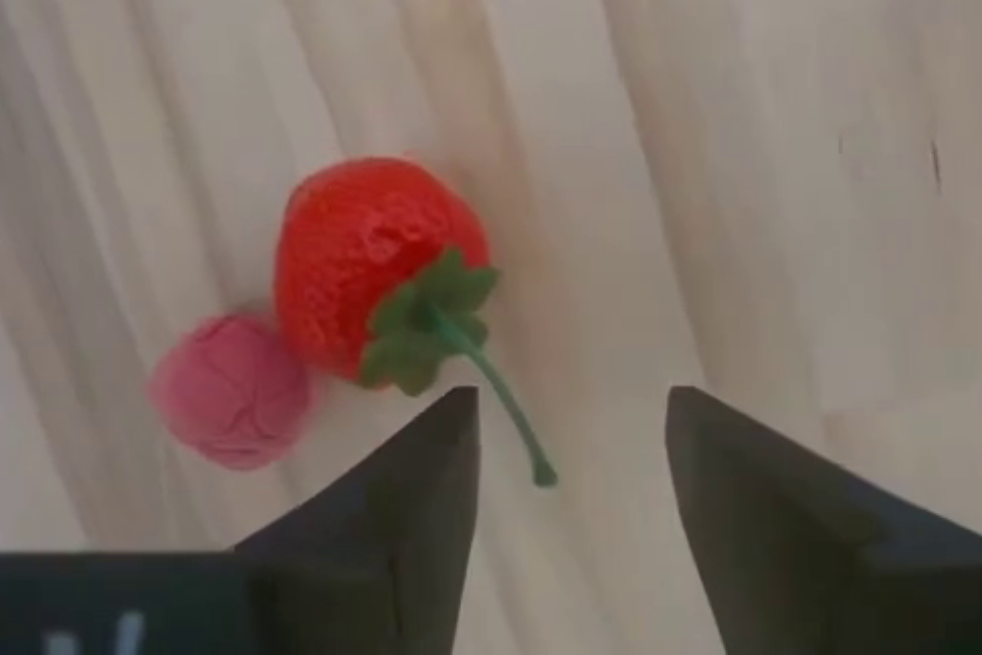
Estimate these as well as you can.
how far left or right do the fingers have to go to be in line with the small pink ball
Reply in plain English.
The horizontal offset in the image from the tool tip to the small pink ball is 0.066 metres left.
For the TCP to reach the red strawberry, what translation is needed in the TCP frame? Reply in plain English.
The gripper-frame move from the fingertips to the red strawberry is 0.033 metres left, 0.021 metres up and 0.003 metres forward.
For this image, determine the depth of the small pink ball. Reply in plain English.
Measured from the camera, the small pink ball is 0.126 metres away.
